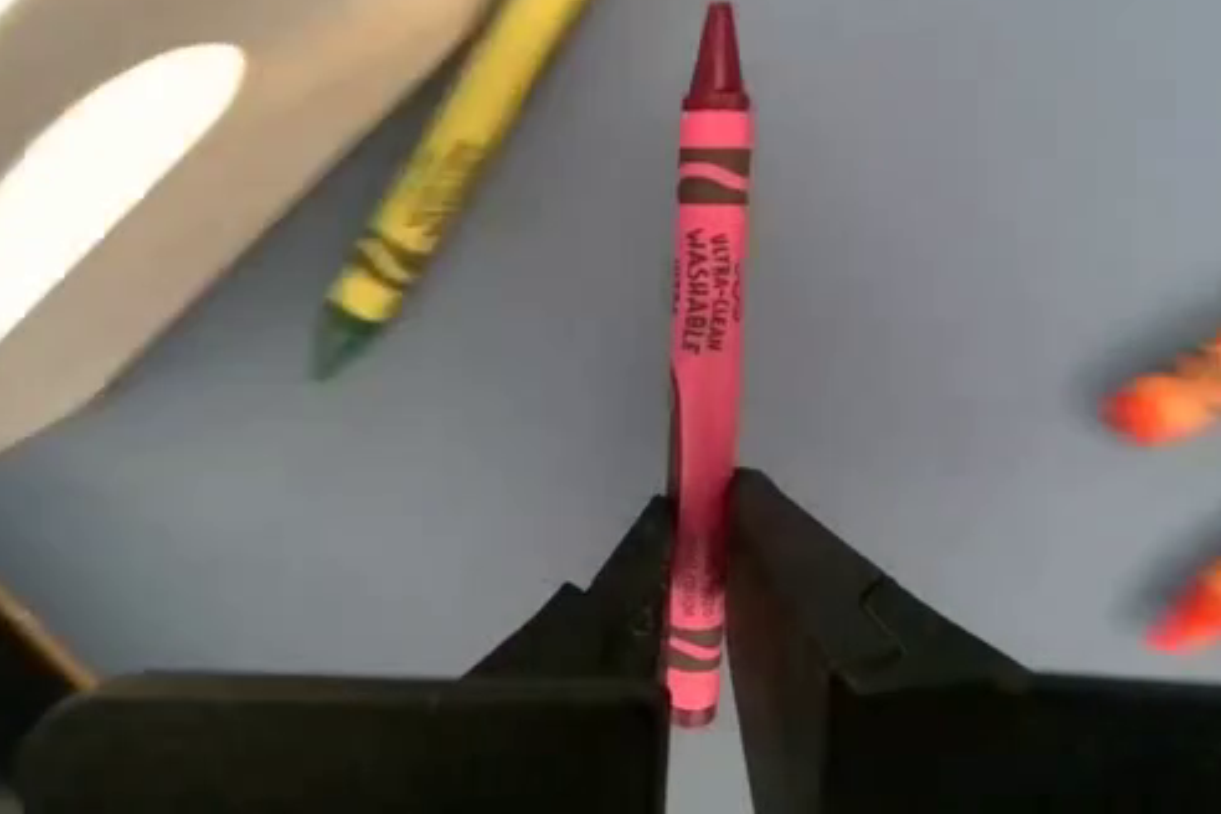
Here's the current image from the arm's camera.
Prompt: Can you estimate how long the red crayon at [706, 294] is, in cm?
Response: roughly 8.5 centimetres

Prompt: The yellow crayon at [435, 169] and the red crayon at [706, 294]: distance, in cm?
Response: roughly 4.4 centimetres

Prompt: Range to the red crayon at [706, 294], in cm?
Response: roughly 9.2 centimetres

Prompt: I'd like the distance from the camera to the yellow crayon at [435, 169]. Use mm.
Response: roughly 112 millimetres

